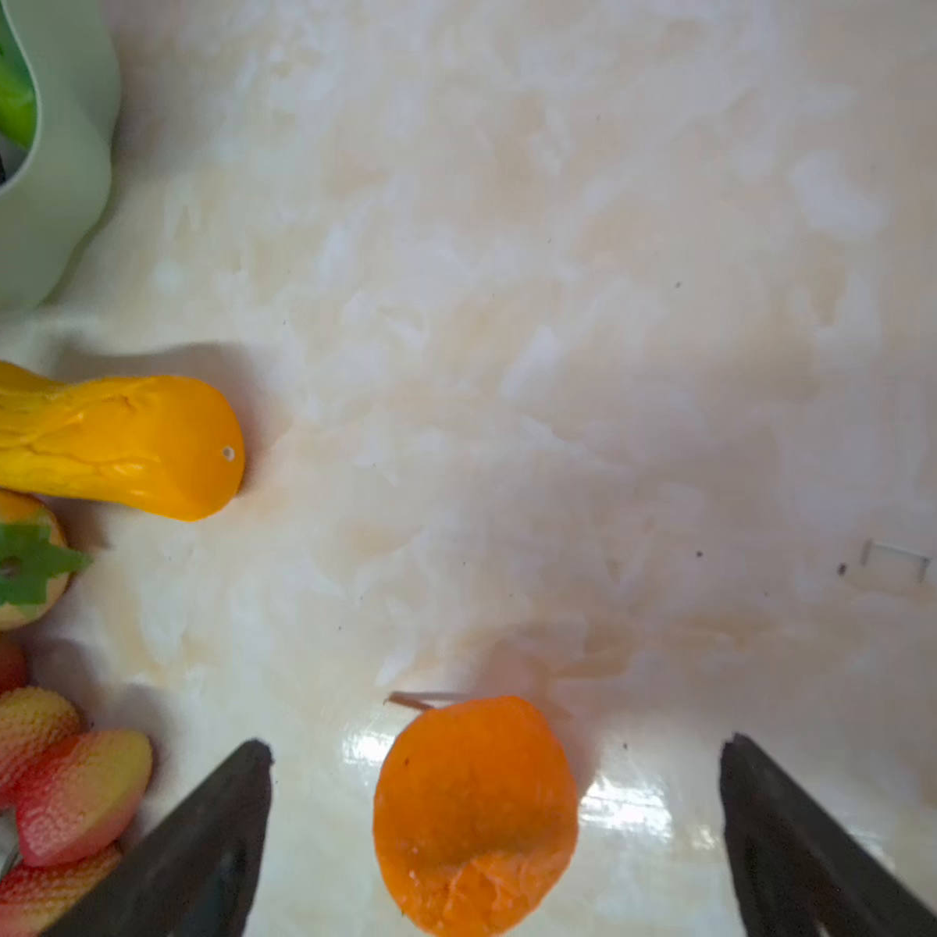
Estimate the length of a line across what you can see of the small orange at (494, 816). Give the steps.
Actual span ~ 4.7 cm
Endpoints: (373, 816), (578, 816)
Span in pixels = 578 - 373 = 205 px
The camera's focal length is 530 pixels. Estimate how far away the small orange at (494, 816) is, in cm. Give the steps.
Depth = focal length * actual span / span in pixels = 530 * 4.7 / 205 = 12.2 cm
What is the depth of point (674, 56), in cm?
15.1
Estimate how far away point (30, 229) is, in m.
0.176
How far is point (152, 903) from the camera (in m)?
0.063
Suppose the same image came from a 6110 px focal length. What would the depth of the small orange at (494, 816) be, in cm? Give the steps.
Depth = focal length * actual span / span in pixels = 6110 * 4.7 / 205 = 140.1 cm
